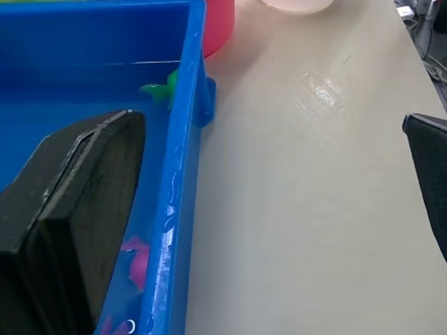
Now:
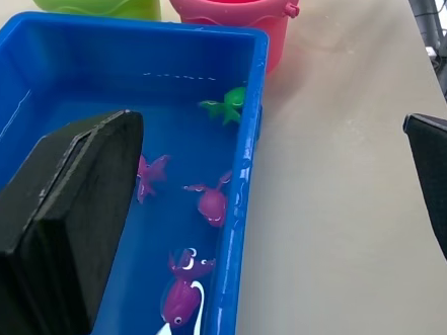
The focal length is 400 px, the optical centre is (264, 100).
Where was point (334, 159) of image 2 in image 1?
[300, 132]
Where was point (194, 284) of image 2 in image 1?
hidden
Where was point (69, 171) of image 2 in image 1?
on the gripper
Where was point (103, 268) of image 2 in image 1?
on the gripper
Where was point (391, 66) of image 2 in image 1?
[357, 23]
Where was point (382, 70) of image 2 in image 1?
[347, 28]
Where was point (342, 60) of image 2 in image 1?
[302, 23]
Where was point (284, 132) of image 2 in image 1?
[242, 108]
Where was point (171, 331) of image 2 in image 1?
out of view
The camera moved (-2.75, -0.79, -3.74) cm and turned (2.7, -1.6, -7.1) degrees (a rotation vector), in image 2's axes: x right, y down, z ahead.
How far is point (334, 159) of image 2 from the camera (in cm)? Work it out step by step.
Same point in image 1: (300, 132)
Lens distortion: small
Without the rotation = (300, 132) rotated by (-2.7, 1.6, 7.1) degrees = (306, 156)
Shift in x = 306 - 334 = -28 px
Pixels from centre = 306 - 264 = 42 px
Depth = (focal length * move right - pixels from centre * move ahead) / shift = (400 * (-2.75) - 42 * (-3.74)) / (-28) = (-1100 - (-157.08)) / (-28) = -942.92 / (-28) = 33.7 cm
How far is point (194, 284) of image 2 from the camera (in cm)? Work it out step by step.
Same point in image 1: hidden, so can't triangulate
Depth by eye: about 23.3 cm
